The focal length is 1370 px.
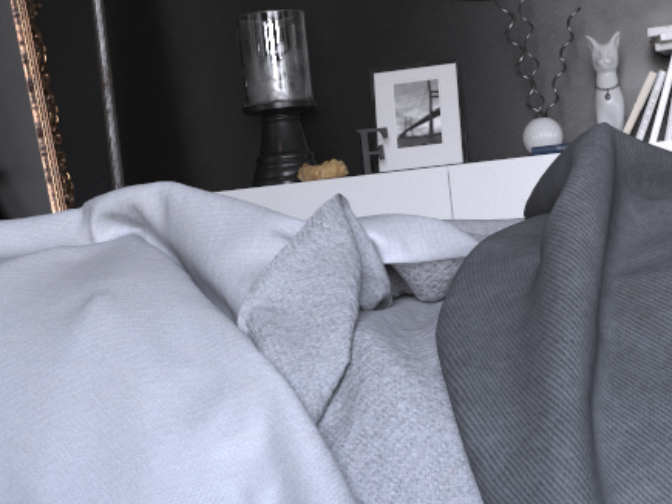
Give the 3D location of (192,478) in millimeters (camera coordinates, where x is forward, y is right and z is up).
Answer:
(1132, -119, -187)

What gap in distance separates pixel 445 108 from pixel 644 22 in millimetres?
762

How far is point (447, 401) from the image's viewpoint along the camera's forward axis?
3.76 ft

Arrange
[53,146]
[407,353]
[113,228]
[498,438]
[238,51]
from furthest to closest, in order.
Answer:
[238,51]
[53,146]
[113,228]
[407,353]
[498,438]

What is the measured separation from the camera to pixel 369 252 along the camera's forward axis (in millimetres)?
1488

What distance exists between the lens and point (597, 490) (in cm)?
99

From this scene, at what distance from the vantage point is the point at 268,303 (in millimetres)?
1314

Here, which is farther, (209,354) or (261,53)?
(261,53)

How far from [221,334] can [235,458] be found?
154 millimetres

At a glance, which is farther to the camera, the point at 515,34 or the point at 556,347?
the point at 515,34

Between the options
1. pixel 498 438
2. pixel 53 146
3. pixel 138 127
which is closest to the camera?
pixel 498 438

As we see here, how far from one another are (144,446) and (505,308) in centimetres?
34

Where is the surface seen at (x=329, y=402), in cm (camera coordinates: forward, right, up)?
(122, -1, -13)

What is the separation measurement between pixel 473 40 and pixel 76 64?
4.96 ft

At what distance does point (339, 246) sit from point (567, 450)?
0.45 m

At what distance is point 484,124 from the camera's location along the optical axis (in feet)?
16.3

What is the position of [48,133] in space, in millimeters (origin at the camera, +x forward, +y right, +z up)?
(4607, -962, 395)

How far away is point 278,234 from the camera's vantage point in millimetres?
1413

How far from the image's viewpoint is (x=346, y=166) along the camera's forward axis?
5092 mm

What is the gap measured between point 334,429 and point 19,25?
145 inches

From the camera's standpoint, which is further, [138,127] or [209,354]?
[138,127]

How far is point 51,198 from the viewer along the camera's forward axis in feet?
15.0

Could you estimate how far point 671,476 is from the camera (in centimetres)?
100
